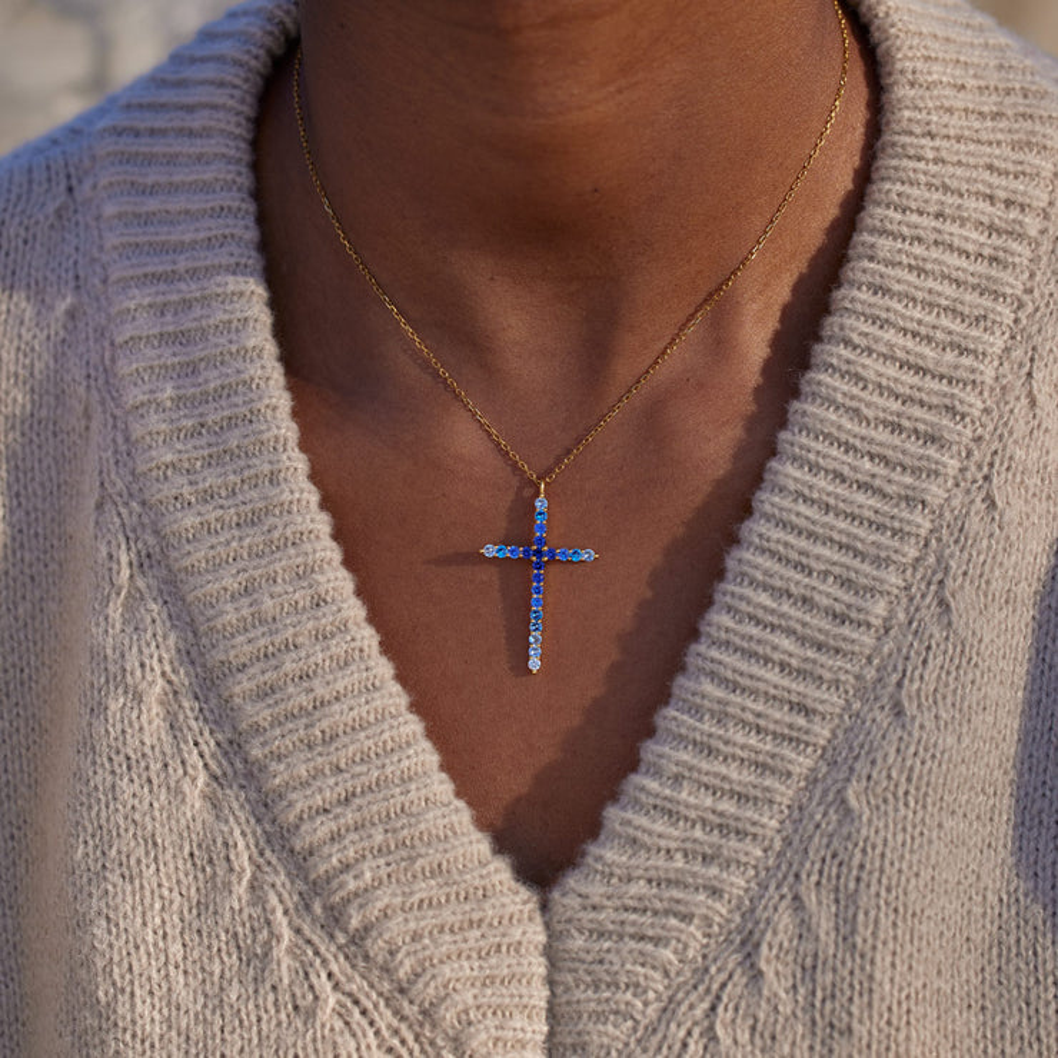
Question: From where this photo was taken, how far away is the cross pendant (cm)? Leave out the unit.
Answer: 42.2

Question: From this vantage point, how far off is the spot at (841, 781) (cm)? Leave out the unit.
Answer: 39.4

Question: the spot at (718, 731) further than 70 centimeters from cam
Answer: no

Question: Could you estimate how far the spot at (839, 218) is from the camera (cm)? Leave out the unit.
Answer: 42.8

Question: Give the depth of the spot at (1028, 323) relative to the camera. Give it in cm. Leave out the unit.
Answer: 40.2

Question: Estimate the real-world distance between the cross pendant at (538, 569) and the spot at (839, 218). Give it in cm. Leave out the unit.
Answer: 9.9

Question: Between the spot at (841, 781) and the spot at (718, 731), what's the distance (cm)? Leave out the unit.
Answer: 2.6

